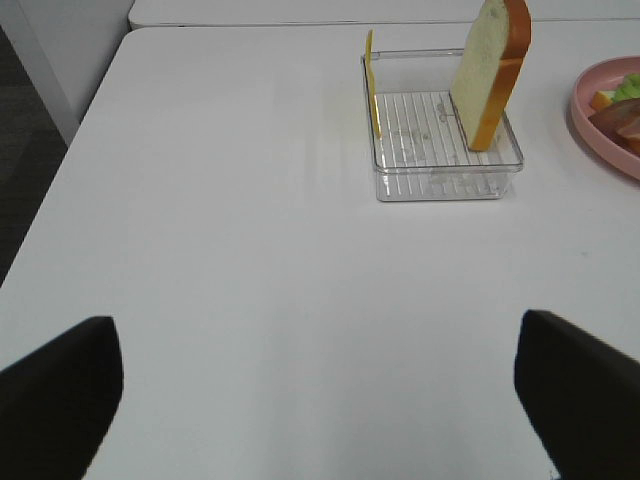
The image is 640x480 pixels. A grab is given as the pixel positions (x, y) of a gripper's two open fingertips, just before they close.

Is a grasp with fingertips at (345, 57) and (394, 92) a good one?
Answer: Yes

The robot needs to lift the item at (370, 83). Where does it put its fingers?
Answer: [[355, 108], [382, 107]]

